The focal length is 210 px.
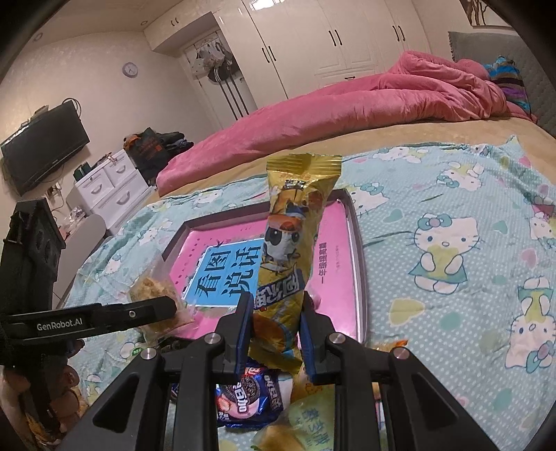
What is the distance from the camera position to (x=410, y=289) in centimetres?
17.8

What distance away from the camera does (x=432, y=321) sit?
5.66 inches

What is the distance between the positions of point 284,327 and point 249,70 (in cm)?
277.6

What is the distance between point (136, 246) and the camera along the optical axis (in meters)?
0.465

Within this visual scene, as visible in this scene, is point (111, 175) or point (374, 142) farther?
point (111, 175)

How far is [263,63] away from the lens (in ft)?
5.971

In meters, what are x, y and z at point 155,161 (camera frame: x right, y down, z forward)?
(-1.102, -0.744, 1.632)

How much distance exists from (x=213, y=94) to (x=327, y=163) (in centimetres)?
355.9

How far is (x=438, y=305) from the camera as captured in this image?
151 millimetres

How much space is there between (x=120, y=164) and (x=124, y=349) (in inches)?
62.35

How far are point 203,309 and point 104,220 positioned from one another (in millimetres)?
1379

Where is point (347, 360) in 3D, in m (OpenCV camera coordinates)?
(0.026, 0.042, 0.065)

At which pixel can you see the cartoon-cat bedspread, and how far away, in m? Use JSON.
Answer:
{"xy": [444, 249], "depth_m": 0.184}

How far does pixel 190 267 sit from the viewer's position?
12.71 inches

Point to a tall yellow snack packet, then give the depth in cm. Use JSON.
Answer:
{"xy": [295, 229], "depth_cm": 9.1}

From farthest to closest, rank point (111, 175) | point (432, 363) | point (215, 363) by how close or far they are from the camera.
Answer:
point (111, 175) > point (432, 363) > point (215, 363)

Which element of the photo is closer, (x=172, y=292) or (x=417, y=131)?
(x=172, y=292)

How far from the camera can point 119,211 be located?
121.3 centimetres

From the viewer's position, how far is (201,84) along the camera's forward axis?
98.45 inches
